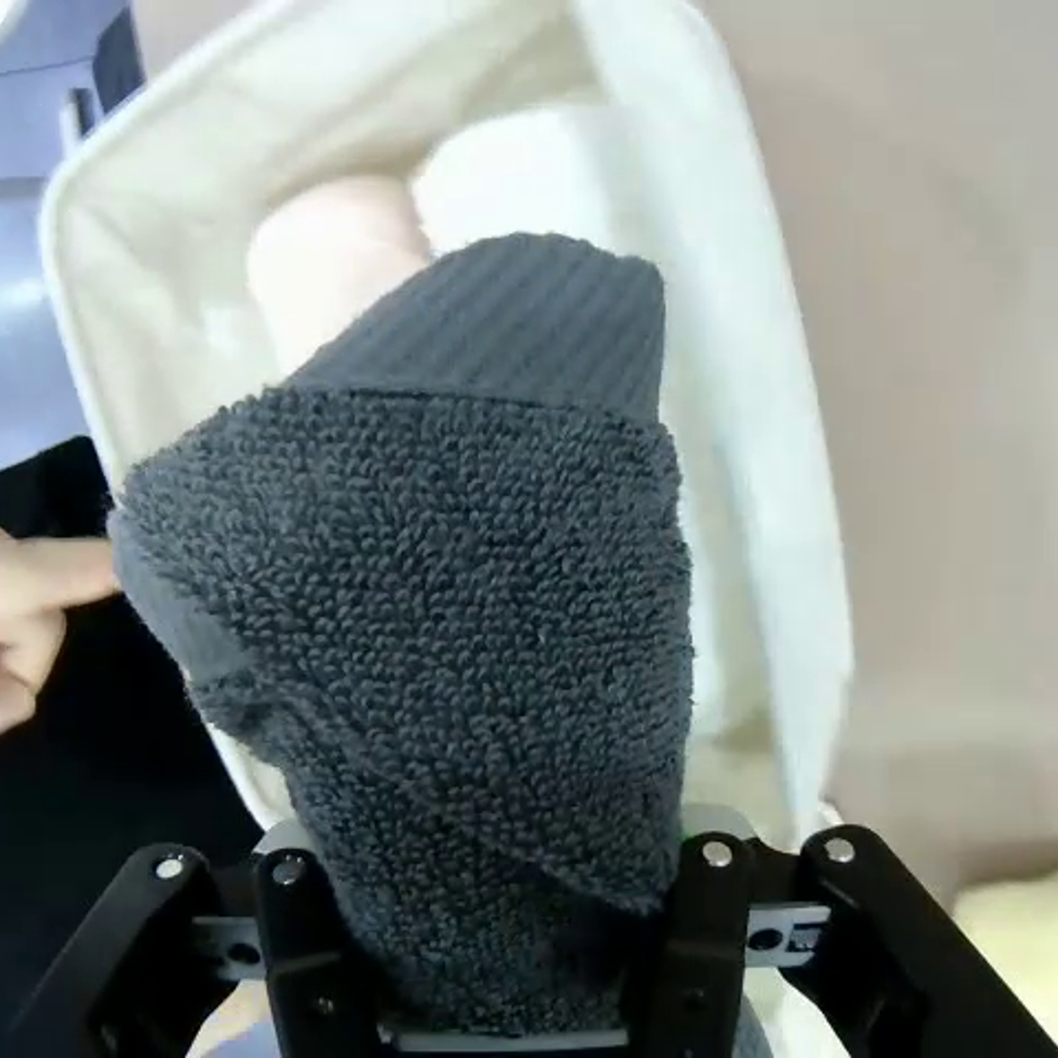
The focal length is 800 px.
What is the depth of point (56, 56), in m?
1.29
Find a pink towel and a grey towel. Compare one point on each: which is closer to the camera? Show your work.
Pink towel: at (336, 232), depth ≈ 26.2 cm
Grey towel: at (435, 662), depth ≈ 9.0 cm
Comparison: 9.0 < 26.2
Closer to the camera: grey towel
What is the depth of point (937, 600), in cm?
26.6
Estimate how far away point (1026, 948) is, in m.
0.24
